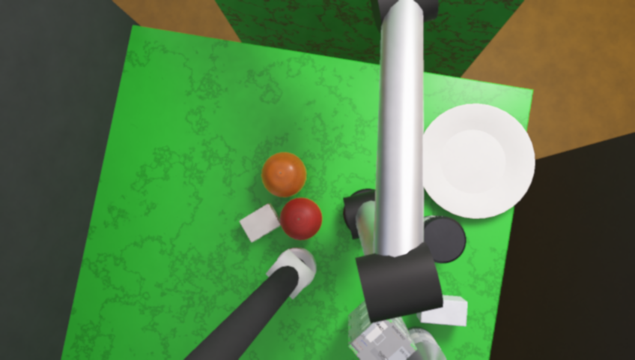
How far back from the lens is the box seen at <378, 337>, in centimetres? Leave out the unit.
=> 62.9
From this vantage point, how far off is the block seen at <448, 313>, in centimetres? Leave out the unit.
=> 76.1
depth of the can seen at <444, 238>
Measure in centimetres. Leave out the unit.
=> 71.2
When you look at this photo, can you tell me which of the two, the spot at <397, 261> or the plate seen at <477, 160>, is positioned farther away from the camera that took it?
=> plate seen at <477, 160>
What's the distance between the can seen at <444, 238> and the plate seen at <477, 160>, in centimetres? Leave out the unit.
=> 18.9
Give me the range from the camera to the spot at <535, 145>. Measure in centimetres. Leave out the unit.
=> 167.8
